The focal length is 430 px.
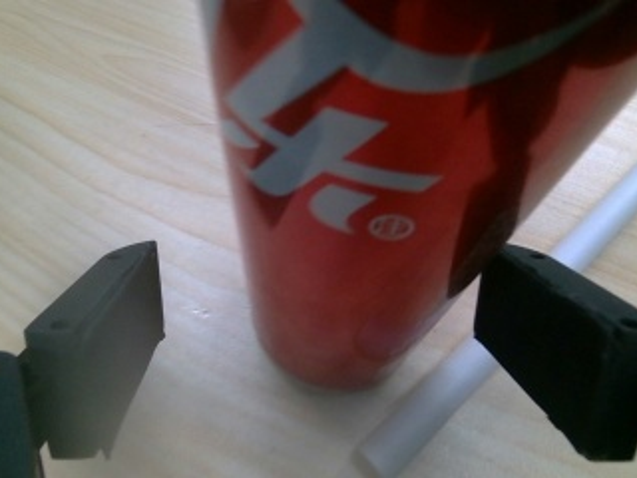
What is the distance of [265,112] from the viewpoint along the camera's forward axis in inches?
2.33

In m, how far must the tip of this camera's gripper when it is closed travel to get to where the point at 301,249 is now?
0.033

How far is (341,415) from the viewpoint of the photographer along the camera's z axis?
13.6 cm

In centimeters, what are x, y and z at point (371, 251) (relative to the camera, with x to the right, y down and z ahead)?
(0.9, 0.2, 7.5)

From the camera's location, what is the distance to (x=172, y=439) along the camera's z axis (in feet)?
0.422

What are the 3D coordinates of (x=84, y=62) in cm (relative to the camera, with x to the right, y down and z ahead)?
(-12.3, -9.2, 21.5)

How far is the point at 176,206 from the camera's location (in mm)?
172

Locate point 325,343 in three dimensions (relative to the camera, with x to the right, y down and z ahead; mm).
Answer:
(1, 26, 109)

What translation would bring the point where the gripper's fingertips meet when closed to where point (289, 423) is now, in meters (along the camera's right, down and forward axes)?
(-0.008, 0.051, 0.021)

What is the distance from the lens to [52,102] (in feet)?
0.654

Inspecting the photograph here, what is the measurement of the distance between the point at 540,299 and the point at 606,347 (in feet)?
0.048

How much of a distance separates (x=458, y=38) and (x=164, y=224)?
0.145 m

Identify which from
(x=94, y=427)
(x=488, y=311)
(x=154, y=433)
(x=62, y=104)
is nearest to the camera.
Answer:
(x=94, y=427)

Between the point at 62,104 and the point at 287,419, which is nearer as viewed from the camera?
the point at 287,419

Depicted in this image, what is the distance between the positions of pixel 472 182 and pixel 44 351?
67mm

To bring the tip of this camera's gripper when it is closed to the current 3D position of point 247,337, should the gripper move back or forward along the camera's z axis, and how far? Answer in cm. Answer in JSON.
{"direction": "forward", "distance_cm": 3.4}

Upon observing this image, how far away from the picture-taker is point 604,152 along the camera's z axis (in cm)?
20.2

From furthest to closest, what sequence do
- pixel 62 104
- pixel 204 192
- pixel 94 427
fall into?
pixel 62 104
pixel 204 192
pixel 94 427

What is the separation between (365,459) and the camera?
0.131 meters

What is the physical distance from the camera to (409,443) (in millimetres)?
126

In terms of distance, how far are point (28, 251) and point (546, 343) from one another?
0.561 feet

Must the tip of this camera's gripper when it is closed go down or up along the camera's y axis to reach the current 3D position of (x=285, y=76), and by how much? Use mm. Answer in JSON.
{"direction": "up", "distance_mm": 26}

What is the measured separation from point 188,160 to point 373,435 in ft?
0.428

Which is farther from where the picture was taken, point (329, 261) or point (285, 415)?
point (285, 415)

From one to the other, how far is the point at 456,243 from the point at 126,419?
11.4 cm

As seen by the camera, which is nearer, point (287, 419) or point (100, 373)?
point (100, 373)

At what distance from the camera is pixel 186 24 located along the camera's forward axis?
0.236m
